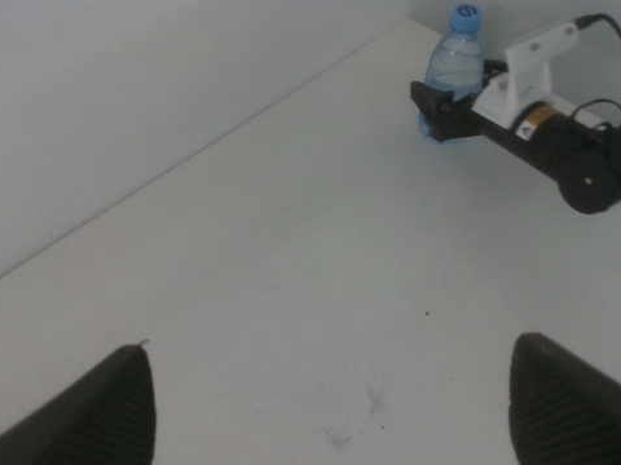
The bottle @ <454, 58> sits 0.613m from the camera.
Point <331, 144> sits 0.732m from the camera.
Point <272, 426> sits 0.523m from the camera.
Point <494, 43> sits 0.963m from the camera.
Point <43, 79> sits 0.536m from the camera.
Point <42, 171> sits 0.592m from the camera.
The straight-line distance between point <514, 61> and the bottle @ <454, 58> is 0.087m.
